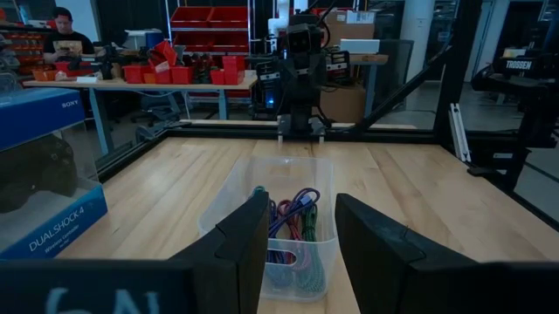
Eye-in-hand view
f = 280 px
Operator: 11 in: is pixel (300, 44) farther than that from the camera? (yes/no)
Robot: yes
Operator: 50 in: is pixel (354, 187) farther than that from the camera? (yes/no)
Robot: no
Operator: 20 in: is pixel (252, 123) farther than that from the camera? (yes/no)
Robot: yes
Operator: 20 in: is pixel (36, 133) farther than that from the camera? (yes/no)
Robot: no
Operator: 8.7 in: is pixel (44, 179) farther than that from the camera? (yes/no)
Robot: yes
